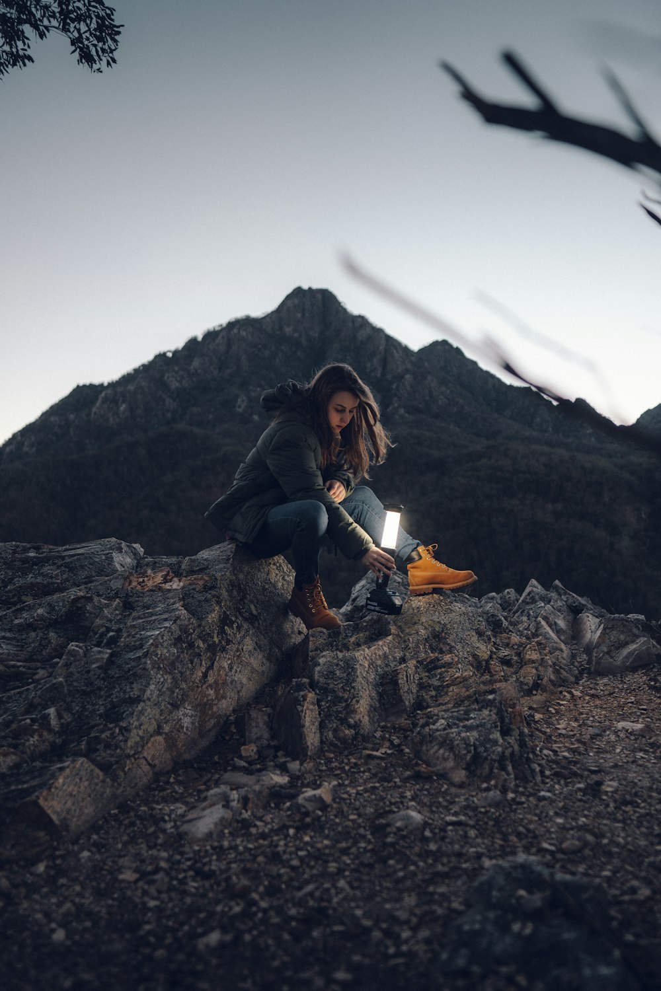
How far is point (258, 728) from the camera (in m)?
3.63
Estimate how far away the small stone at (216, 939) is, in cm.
193.3
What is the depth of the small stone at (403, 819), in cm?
260.7
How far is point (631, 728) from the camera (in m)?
3.81
